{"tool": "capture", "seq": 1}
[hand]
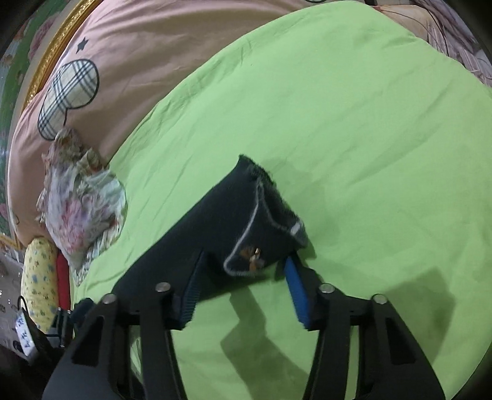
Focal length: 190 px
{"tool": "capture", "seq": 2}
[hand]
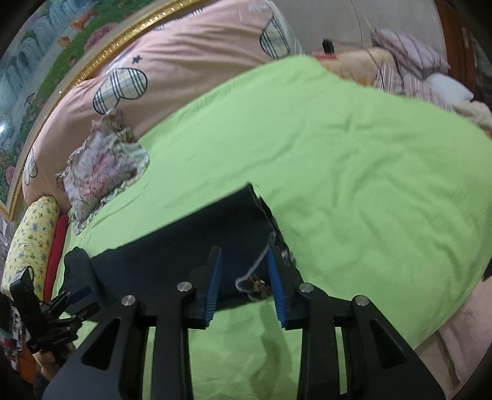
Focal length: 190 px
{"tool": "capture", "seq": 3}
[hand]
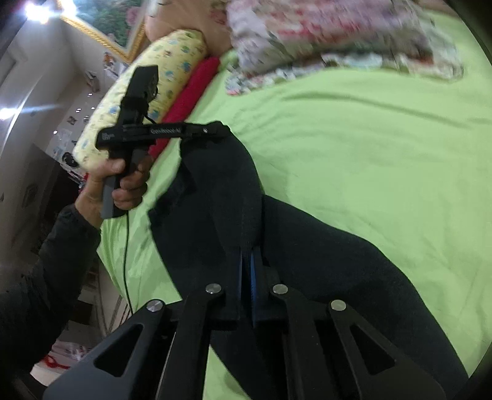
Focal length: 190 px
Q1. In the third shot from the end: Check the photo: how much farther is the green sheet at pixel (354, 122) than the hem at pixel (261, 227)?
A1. 21 millimetres.

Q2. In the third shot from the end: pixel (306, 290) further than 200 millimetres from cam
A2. No.

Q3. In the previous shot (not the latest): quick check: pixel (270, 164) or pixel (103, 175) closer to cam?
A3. Pixel (270, 164).

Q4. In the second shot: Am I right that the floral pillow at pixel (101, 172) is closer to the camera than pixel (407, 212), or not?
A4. No.

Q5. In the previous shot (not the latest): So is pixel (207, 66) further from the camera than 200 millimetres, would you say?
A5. Yes.

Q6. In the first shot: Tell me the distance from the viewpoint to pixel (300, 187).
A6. 135 millimetres.

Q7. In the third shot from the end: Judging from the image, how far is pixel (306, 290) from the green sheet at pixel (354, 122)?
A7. 131 millimetres.

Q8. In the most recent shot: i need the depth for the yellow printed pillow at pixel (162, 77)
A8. 405 millimetres.

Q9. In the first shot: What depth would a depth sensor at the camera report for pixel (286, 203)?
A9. 138 millimetres.

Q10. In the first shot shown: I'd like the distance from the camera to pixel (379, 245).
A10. 91 millimetres.

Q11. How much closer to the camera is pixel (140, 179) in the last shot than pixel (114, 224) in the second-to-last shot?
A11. 220 millimetres.

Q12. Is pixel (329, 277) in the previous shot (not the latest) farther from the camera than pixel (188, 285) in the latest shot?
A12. No.

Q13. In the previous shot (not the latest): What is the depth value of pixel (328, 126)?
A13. 277 millimetres.

